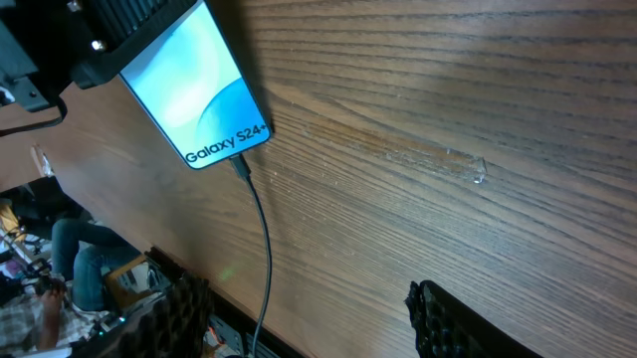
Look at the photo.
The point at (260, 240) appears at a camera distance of 36.0 centimetres.
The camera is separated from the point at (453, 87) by 17.5 centimetres.
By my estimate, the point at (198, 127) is 24.7 centimetres from the camera.
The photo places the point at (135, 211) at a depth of 55.7 centimetres.
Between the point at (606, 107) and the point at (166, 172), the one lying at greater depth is the point at (166, 172).
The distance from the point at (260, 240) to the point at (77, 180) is 56.1 centimetres.
